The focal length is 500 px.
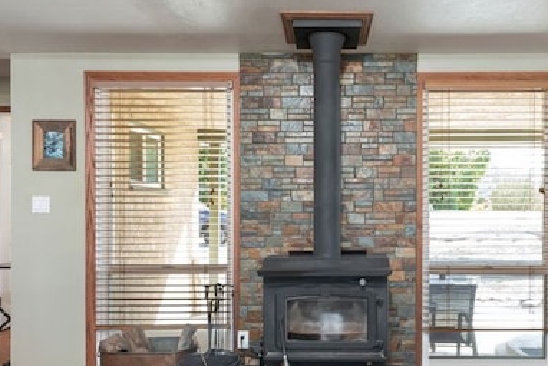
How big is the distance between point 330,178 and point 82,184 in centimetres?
170

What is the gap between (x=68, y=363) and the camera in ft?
11.0

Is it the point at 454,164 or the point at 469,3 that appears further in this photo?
the point at 454,164

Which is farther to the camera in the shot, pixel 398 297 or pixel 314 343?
pixel 398 297

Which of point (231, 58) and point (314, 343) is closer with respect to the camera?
point (314, 343)

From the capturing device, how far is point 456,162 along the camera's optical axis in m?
3.21

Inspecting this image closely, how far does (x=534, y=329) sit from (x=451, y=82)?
1.72 metres

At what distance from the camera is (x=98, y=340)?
3355 millimetres

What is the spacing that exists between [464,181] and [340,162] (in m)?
0.92

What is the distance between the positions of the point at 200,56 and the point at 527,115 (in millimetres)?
2178

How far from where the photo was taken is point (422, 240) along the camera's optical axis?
10.4 feet

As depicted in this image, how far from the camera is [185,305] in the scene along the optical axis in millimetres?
3338

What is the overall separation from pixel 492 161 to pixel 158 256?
7.59ft

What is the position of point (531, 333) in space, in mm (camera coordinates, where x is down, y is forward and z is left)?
(1007, 3125, -1724)

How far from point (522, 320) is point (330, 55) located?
2.12 m

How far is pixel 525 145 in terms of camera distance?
3173mm

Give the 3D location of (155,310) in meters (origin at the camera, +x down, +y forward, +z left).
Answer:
(0.86, 3.35, 0.79)

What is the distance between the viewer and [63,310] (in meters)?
3.36

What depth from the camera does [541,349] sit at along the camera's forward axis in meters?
3.12

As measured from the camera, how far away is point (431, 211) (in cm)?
321

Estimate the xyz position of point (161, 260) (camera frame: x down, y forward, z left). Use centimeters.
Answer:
(53, 338, 75)
